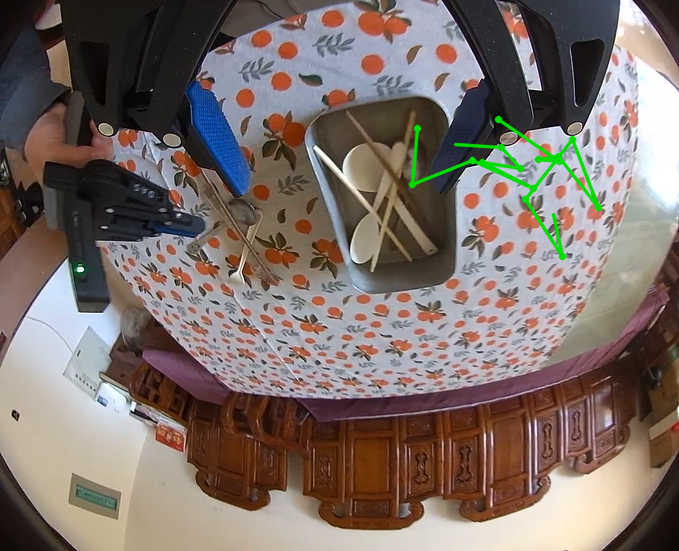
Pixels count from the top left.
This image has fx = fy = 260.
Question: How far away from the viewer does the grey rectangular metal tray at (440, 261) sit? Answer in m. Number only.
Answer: 0.303

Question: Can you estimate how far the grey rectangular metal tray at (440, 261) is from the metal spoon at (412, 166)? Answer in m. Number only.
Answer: 0.122

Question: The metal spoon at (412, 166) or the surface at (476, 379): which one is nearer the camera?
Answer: metal spoon at (412, 166)

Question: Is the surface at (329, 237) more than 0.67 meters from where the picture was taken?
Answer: no

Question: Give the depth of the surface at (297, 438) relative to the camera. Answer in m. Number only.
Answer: 1.016

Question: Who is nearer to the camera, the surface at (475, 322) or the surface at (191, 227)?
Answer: surface at (191, 227)

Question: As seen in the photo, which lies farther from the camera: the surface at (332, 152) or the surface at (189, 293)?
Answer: surface at (189, 293)

